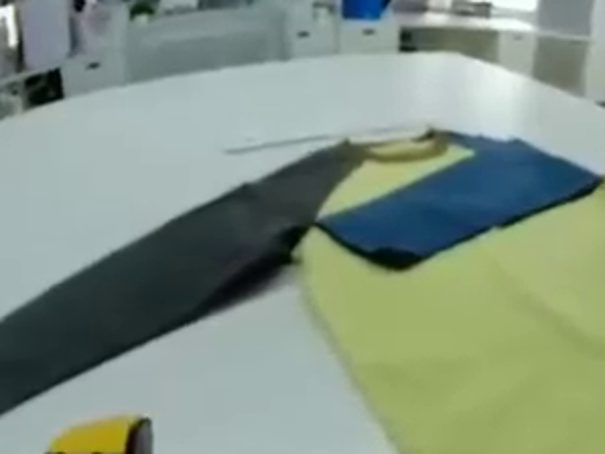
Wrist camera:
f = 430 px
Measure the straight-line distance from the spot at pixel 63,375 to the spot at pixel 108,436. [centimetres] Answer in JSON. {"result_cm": 18.3}
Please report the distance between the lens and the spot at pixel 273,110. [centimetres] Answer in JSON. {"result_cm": 67.3}
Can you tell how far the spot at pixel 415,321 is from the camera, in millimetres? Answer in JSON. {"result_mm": 253}
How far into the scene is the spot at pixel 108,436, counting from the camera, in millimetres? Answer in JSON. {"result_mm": 89}
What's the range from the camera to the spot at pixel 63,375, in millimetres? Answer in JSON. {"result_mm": 232}
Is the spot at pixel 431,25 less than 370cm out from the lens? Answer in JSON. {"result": true}
